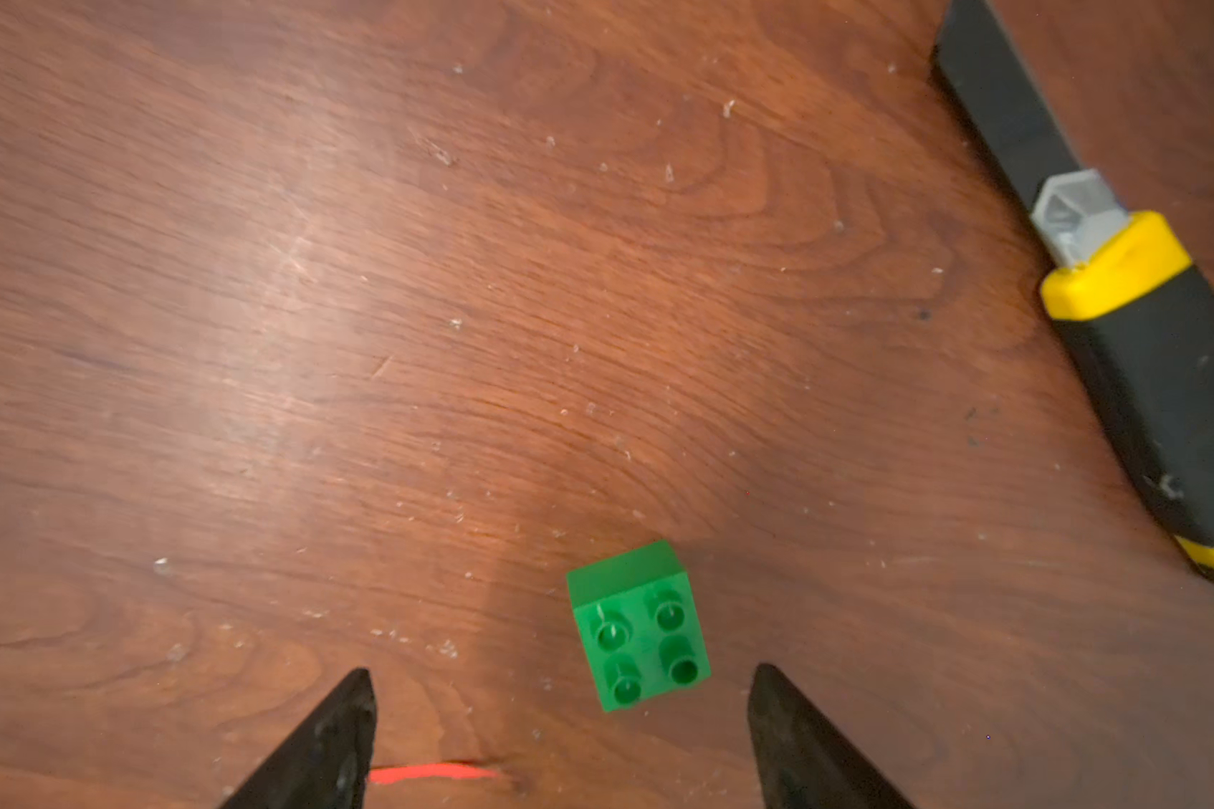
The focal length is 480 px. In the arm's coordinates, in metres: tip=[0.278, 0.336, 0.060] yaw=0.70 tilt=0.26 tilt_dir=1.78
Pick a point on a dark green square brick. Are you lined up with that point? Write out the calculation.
Dark green square brick: pixel (629, 595)
Going straight down, the gripper lands at: (548, 564)
Offset right in the image ≈ 0.020 m
Offset up in the image ≈ 0.002 m
Image right, in the arm's axes = (cos(yaw), sin(yaw)) = (cos(0.70), sin(0.70)) = (0.765, 0.644)
Image up, in the arm's axes = (-sin(yaw), cos(yaw)) = (-0.644, 0.765)
Move = offset right × image right + offset up × image up = 0.020 × (0.765, 0.644) + 0.002 × (-0.644, 0.765) = (0.014, 0.014) m
Target = tip + move = (0.278, 0.336) + (0.014, 0.014) = (0.292, 0.350) m
Length of the move = √(0.014² + 0.014²) = 0.01980 m
Lined up (within 0.02 m)? 0.01980 < 0.02, so yes
